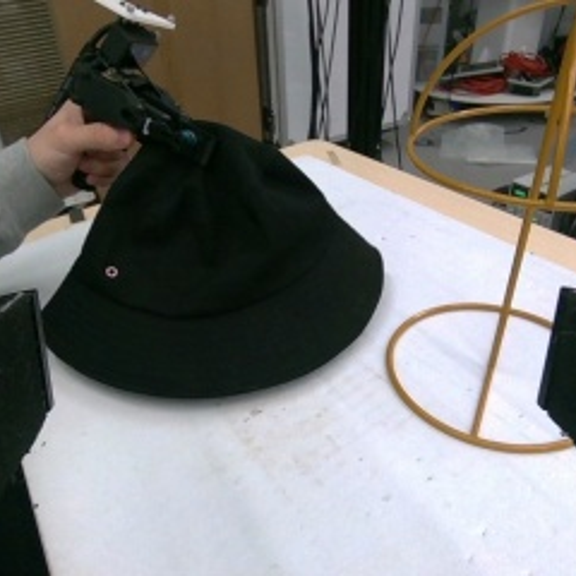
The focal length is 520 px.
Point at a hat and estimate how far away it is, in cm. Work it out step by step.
Pixel: (219, 267)
Edge pixels: (96, 215), (340, 349)
Apparent size = sqrt((340 - 96)**2 + (349 - 215)**2) = 278 px
Physical size ~ 23.0 cm
Distance = focal length * physical size / apparent size = 520 * 23.0 / 278 = 43.0 cm
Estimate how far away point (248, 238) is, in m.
0.436
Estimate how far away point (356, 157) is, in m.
0.818
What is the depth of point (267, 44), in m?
2.094
